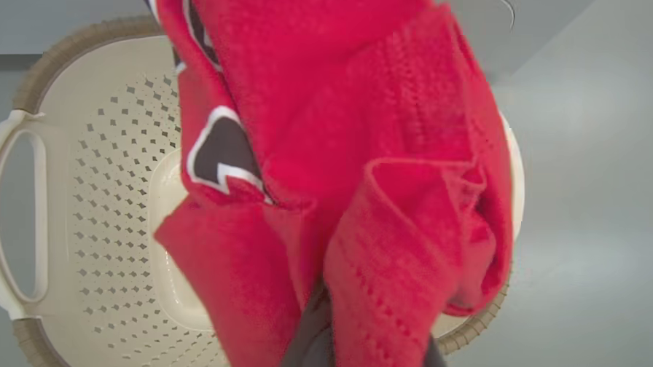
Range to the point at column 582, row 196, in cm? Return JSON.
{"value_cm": 37.8}
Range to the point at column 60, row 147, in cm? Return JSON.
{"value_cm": 24.9}
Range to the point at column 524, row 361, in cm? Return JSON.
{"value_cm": 32.3}
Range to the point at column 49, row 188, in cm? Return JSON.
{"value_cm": 24.2}
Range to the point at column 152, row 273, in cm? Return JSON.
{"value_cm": 29.9}
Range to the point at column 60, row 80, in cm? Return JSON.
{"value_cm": 22.8}
